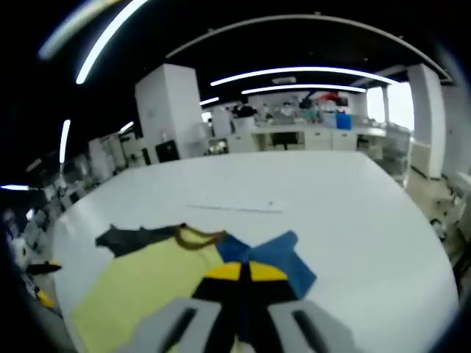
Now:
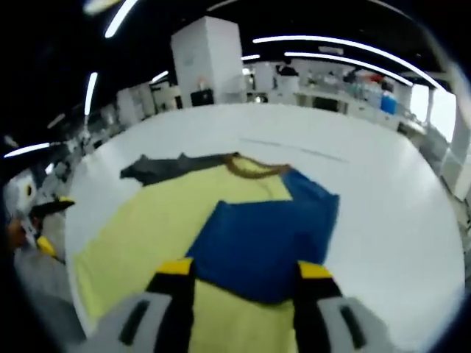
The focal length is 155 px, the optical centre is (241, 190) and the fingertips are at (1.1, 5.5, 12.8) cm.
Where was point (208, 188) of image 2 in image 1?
[161, 260]
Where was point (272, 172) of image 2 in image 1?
[210, 241]
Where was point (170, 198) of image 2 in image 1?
[135, 269]
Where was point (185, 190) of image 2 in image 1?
[145, 261]
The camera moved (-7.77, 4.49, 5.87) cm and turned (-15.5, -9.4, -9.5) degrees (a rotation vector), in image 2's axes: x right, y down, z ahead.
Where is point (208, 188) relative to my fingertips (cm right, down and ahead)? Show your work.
Match in image 1: (161, 260)
Lens distortion: too large to triangulate
Depth ≈ 26.2 cm
Right of the camera = (x - centre x) × depth / focal length = (208 - 241) × 26.2 / 155 = -5.6 cm
Down from the camera = (y - centre y) × depth / focal length = (188 - 190) × 26.2 / 155 = -0.3 cm
From the fingertips = (right, down, depth) - fingertips = (-5.6, -0.3, 26.2) - (1.1, 5.5, 12.8) = (-6.7, -5.8, 13.4) cm
If I closed now, would that point be between the fingertips? no
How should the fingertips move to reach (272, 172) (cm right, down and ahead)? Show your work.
Match in image 1: (210, 241)
Lens distortion: too large to triangulate
Depth ≈ 27.0 cm
Right of the camera ≈ 5.6 cm
Down from the camera ≈ -3.2 cm
From the fingertips = (right, down, depth) - fingertips = (5.6, -3.2, 27.0) - (1.1, 5.5, 12.8) = (4.5, -8.7, 14.2) cm
If I closed now, would that point be between the fingertips? no
